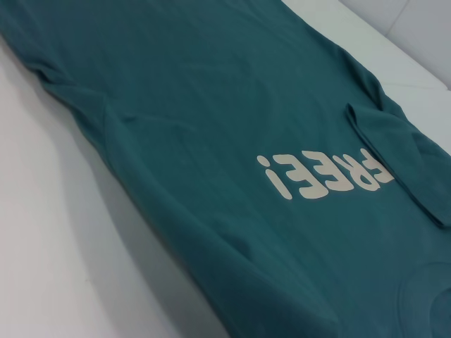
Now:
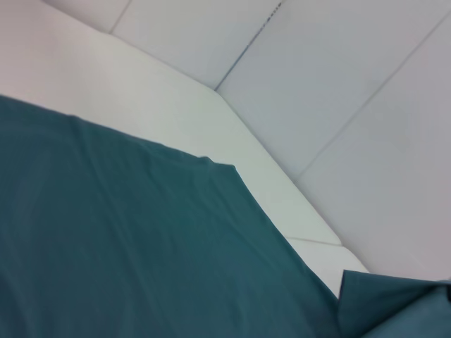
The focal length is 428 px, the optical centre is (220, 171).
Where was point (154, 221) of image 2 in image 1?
[233, 71]
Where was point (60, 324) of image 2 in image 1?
[156, 147]
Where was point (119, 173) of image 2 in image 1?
[190, 32]
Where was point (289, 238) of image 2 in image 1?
[386, 84]
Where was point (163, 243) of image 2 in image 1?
[245, 88]
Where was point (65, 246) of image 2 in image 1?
[148, 90]
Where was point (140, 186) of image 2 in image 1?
[214, 43]
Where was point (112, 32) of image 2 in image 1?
out of view
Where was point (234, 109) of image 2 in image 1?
out of view
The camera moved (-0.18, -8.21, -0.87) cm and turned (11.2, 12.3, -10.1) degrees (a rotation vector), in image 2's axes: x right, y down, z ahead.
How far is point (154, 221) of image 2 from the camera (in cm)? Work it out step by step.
Match in image 1: (233, 71)
Lens distortion: small
With the camera's turn undone = (233, 71) rotated by (-11.2, -12.3, 10.1) degrees = (151, 151)
Shift in y = 151 - 221 = -70 px
Pixels from centre = 151 - 171 = -20 px
Depth = (focal length × move down - pixels from centre × move ahead) / shift = (428 × (-8.21) - (-20) × (-0.87)) / (-70) = (-3513.88 - 17.4) / (-70) = -3531.28 / (-70) = 50.4 cm
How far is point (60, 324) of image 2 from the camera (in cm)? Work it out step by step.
Match in image 1: (156, 147)
Lens distortion: small
With the camera's turn undone = (156, 147) rotated by (-11.2, -12.3, 10.1) degrees = (55, 212)
Shift in y = 212 - 324 = -112 px
Pixels from centre = 212 - 171 = 41 px
Depth = (focal length × move down - pixels from centre × move ahead) / shift = (428 × (-8.21) - 41 × (-0.87)) / (-112) = (-3513.88 - (-35.67)) / (-112) = -3478.21 / (-112) = 31.1 cm
